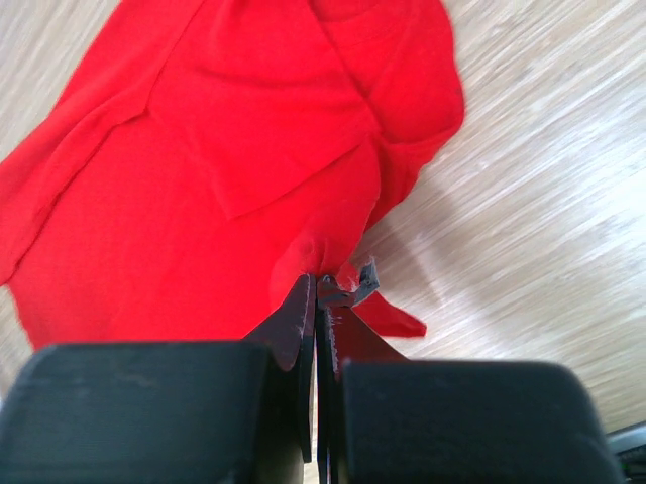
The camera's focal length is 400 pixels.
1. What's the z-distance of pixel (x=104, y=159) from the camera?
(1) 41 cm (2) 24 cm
1
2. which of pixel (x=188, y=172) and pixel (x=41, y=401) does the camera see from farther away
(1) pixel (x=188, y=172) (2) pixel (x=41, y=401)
1
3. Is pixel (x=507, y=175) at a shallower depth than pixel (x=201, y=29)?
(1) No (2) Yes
2
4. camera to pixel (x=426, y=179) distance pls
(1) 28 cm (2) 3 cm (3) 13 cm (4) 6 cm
1
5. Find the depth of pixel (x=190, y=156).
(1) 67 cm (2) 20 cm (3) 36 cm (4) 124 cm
3
